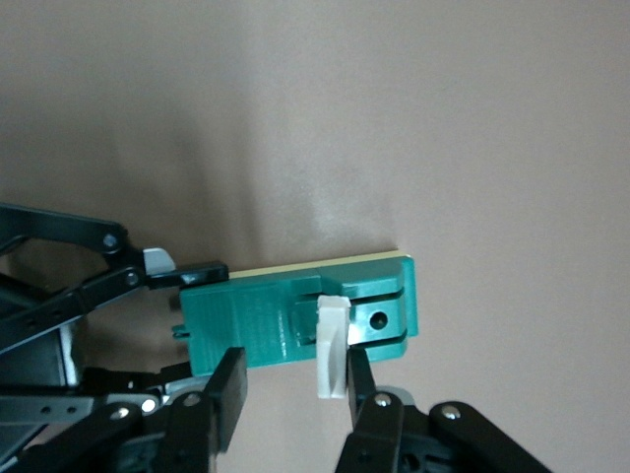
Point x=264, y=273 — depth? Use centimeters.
I'd say 20.2 centimeters.
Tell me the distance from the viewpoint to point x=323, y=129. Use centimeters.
Somewhere near 21.0 centimeters.
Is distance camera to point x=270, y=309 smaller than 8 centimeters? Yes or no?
no
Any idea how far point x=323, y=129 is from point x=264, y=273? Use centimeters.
About 8.5 centimeters.
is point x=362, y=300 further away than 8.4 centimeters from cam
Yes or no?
yes
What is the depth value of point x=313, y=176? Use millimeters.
212 millimeters from the camera.
